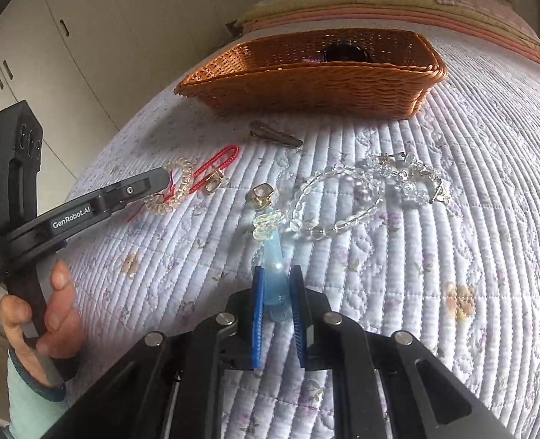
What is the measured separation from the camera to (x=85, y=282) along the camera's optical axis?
0.178 m

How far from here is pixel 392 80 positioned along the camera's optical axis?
0.430 ft

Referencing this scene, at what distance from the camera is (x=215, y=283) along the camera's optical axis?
14.1 centimetres

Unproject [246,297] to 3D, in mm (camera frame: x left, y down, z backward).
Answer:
(10, 33, -94)

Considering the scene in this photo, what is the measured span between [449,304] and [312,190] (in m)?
0.117

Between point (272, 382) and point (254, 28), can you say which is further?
point (254, 28)

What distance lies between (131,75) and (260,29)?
0.759m

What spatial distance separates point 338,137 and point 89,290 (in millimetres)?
279

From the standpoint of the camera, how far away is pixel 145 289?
0.151 meters

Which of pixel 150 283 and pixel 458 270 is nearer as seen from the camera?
pixel 458 270

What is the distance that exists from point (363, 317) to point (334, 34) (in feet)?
1.121

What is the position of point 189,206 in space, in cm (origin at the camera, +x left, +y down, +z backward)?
(6.9, -1.1, -18.9)

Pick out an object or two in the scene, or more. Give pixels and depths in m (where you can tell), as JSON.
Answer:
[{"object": "red cord", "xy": [219, 162]}, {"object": "quilt", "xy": [467, 238], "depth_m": 0.104}, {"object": "basket", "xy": [316, 83], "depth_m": 0.168}, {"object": "pale blue clip", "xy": [275, 275], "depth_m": 0.115}, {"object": "amber bracelet", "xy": [170, 193]}, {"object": "clear bead necklace", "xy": [354, 200]}]

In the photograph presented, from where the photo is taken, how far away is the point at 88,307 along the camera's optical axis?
15.9cm

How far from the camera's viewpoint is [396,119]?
18.1 centimetres

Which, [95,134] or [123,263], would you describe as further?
[95,134]

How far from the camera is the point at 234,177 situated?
19.1 cm

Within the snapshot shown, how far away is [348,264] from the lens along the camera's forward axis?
0.399 feet
